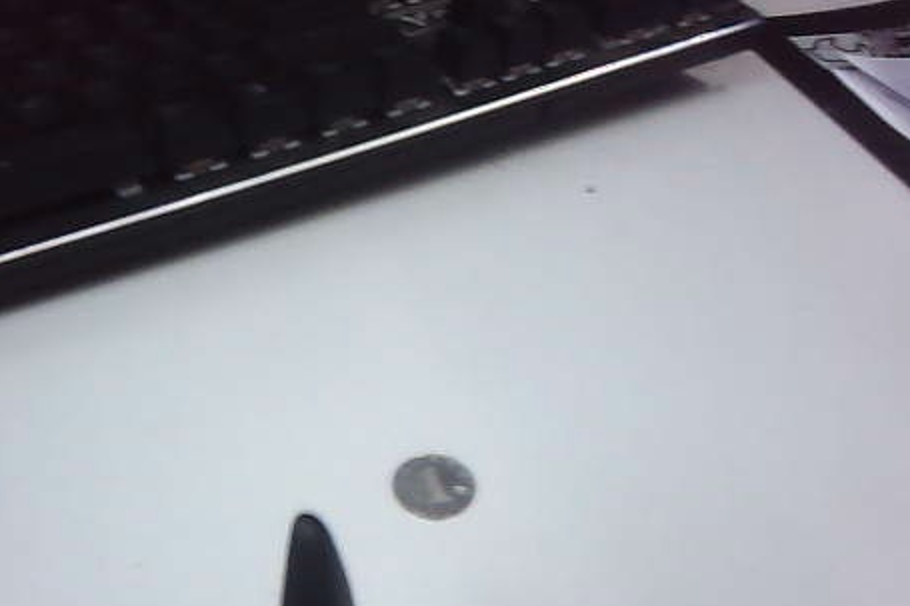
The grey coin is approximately two centimetres in width.
